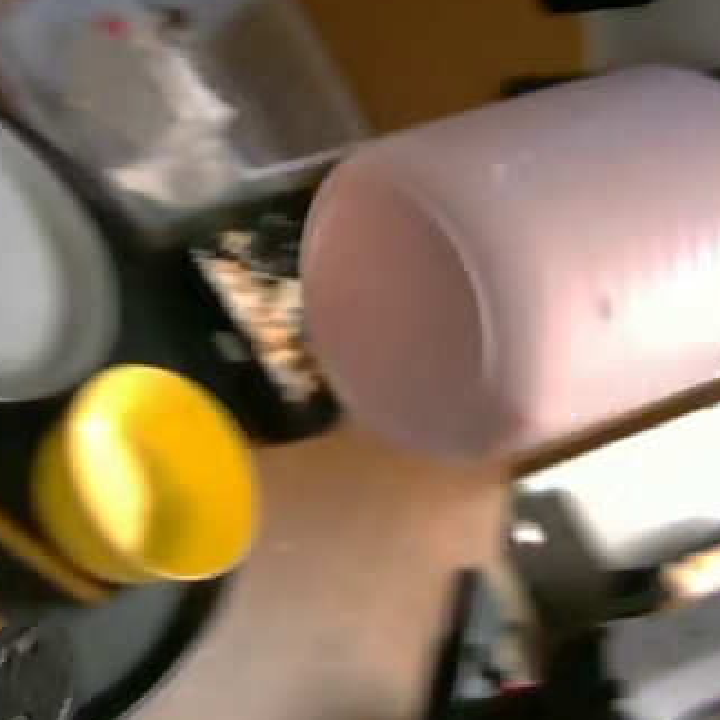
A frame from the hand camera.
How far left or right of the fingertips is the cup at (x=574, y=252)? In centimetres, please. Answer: That's 2.5 cm to the right.
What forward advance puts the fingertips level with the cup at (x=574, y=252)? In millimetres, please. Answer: Estimated 48 mm.
